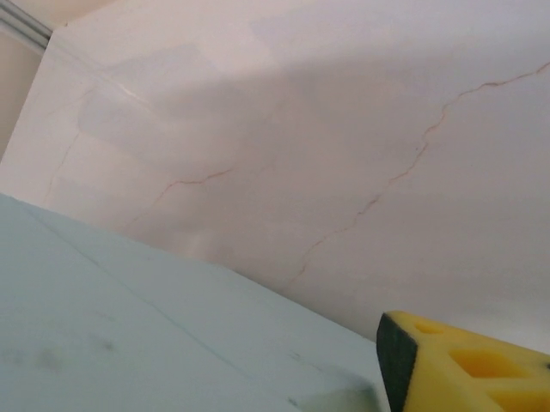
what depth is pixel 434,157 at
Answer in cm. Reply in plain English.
Pixel 434,157 sits about 20.3 cm away.
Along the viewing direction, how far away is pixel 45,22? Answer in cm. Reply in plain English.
I'd estimate 59.4 cm.
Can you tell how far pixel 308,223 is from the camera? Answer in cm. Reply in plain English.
Its depth is about 23.2 cm.
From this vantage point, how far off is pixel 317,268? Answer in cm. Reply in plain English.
About 21.9 cm.
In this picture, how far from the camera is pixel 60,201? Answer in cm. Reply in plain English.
It's roughly 40.5 cm from the lens.
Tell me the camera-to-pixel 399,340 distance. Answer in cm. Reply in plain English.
8.0 cm, roughly.
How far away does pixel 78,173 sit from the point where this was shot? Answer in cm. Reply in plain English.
Depth: 40.2 cm.
